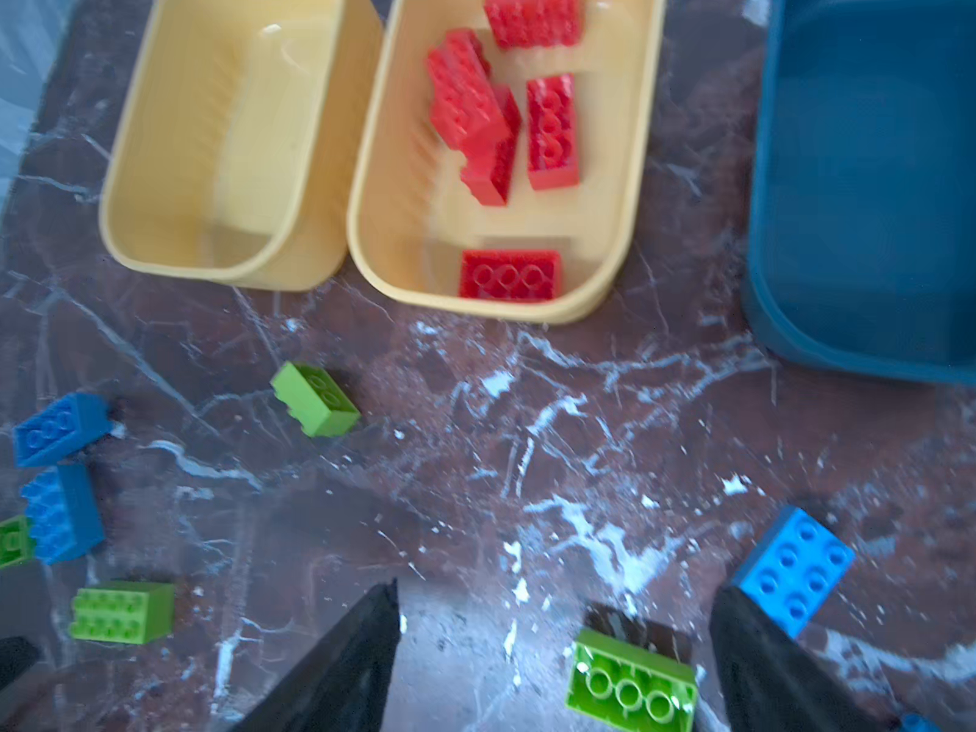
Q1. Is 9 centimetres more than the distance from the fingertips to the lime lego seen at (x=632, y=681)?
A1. no

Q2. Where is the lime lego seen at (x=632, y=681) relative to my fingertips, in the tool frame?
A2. right 4.6 centimetres; down 14.8 centimetres; forward 6.2 centimetres

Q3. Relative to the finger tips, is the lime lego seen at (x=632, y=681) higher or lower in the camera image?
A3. lower

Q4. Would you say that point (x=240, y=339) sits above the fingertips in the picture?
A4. yes

